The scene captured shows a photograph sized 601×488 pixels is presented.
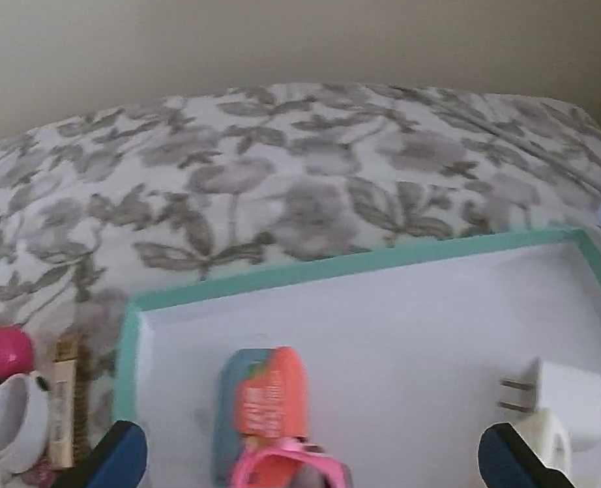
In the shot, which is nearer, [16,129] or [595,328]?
[595,328]

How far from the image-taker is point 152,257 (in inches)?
10.46

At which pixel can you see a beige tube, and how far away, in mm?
(64, 402), 181 mm

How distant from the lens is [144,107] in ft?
1.37

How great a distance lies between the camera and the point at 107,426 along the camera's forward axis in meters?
0.19

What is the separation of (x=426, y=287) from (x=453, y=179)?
0.380ft

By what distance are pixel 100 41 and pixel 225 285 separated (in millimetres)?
393

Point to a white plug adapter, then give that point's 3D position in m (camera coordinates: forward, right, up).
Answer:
(560, 402), at (0.154, 0.127, -0.072)

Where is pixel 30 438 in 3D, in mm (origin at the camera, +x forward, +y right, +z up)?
(161, -148, -97)

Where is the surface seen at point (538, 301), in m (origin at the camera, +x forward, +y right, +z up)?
(0.222, 0.151, -0.032)

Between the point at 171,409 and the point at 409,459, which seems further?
the point at 171,409

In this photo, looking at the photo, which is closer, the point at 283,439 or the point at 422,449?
the point at 283,439

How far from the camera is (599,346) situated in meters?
0.20

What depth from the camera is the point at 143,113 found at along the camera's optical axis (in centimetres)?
40.9

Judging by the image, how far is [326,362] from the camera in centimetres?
20.7

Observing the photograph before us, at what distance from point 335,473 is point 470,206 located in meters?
0.21

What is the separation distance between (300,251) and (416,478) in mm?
156

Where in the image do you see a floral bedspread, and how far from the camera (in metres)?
(276,161), 0.326 metres

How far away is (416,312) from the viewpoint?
0.22 m

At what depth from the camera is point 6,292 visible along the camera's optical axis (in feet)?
0.86
